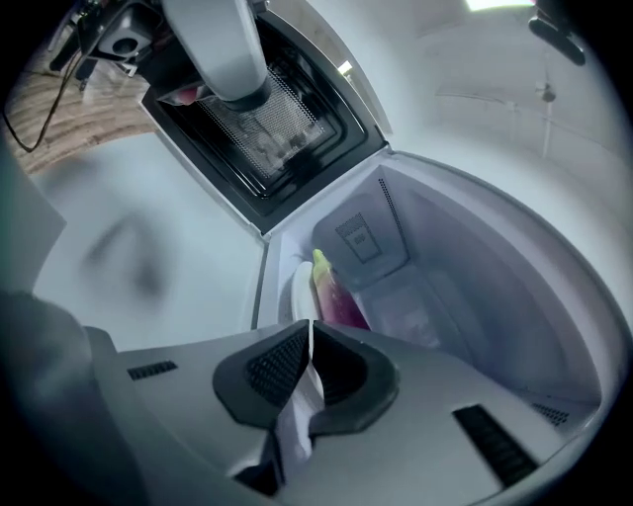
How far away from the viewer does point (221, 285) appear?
6.01 inches

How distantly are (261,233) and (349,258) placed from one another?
19.7 centimetres

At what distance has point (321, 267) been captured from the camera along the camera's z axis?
0.556ft

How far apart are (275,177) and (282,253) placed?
0.376 ft

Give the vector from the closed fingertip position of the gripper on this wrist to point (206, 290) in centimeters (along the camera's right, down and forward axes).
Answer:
(-10.6, -1.0, 2.8)

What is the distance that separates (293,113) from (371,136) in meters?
0.11

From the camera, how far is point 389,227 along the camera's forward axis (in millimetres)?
267

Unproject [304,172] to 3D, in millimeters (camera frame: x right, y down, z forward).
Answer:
(-15, -110, 198)

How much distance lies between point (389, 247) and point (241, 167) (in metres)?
0.33

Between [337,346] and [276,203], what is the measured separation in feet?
0.67

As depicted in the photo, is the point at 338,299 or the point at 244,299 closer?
the point at 338,299

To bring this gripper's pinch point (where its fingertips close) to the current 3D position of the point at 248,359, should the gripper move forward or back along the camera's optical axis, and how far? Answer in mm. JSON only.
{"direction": "back", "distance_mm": 53}

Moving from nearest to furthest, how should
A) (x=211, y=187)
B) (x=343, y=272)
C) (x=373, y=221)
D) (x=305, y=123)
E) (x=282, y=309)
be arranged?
(x=282, y=309) → (x=305, y=123) → (x=211, y=187) → (x=373, y=221) → (x=343, y=272)

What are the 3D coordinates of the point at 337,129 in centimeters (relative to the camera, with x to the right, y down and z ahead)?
(3.1, -16.0, 16.7)

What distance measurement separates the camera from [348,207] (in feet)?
0.73

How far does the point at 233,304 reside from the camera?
15.3 centimetres

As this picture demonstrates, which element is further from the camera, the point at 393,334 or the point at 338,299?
the point at 393,334

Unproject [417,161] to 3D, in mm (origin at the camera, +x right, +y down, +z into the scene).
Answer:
(114, -97, 132)

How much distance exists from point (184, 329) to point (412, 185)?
25.6 cm

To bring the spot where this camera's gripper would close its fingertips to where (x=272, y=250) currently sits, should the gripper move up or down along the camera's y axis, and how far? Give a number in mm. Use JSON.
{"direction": "up", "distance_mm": 52}

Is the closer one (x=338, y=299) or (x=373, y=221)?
(x=338, y=299)

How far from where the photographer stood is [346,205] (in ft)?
0.71

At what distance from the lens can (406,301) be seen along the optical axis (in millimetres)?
299

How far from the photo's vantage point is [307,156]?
19.1 cm

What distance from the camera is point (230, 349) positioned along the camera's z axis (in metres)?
0.06

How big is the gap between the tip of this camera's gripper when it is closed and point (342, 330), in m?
0.03

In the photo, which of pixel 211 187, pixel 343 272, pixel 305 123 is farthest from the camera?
pixel 343 272
